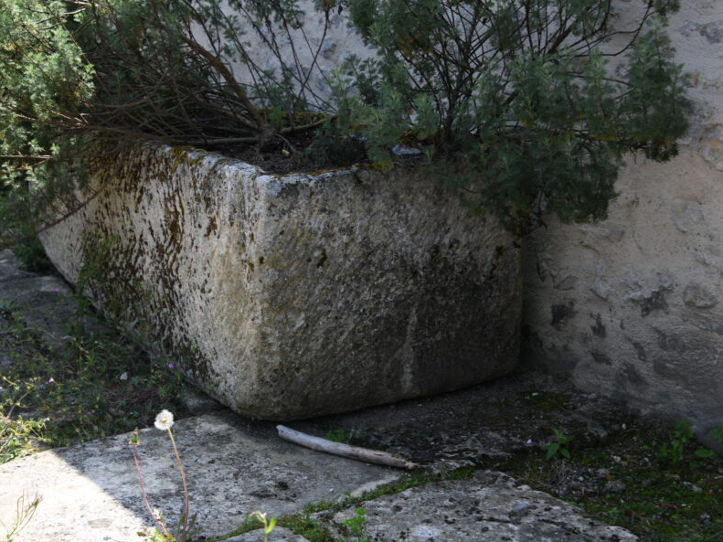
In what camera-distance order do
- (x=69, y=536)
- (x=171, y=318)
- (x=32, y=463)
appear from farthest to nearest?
(x=171, y=318)
(x=32, y=463)
(x=69, y=536)

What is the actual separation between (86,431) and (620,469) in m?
1.63

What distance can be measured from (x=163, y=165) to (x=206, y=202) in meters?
0.35

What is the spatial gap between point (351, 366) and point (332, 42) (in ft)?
5.04

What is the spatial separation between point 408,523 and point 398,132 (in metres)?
1.06

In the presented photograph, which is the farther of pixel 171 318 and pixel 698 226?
pixel 171 318

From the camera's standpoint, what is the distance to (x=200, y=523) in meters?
2.16

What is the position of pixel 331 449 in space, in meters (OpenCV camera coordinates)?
(-0.09, 0.54, 2.60)

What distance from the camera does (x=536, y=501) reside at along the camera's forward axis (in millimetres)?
2311

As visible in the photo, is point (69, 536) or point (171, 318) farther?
point (171, 318)

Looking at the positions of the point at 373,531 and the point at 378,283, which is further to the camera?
the point at 378,283

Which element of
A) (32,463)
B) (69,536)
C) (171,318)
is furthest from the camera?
(171,318)

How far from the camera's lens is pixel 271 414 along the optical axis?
272cm

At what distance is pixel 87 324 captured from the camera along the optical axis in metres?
3.59

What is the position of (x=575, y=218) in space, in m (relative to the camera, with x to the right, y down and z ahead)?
(0.61, -0.15, 2.47)

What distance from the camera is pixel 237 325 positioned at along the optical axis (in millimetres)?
2656

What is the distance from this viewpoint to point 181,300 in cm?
298

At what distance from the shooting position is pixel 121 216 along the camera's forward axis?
3333mm

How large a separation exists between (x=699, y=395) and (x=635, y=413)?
0.81 feet

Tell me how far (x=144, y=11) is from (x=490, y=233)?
4.60ft

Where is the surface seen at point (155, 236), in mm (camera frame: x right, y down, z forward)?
(-749, -126, 3102)

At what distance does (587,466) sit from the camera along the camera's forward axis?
256 cm

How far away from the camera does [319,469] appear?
8.22 feet
